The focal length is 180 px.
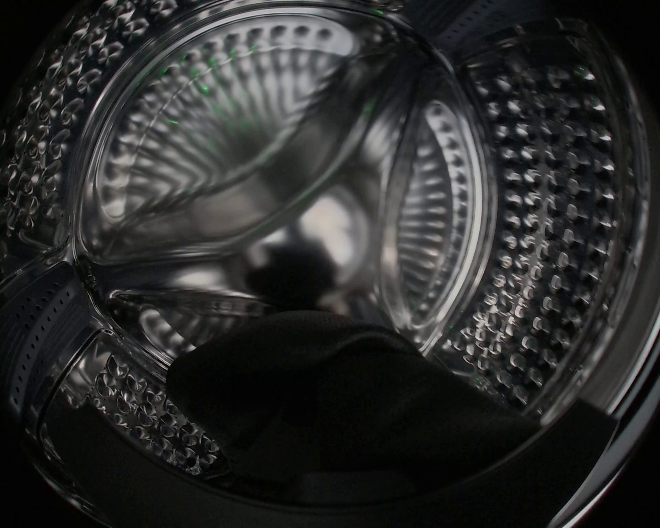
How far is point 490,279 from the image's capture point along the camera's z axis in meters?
0.203

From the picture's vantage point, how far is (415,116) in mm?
114

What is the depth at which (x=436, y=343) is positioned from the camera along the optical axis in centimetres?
24.6

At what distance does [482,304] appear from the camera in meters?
0.210

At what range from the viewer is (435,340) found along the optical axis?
0.247 metres

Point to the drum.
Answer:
(536, 206)

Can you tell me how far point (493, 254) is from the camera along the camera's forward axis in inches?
7.85
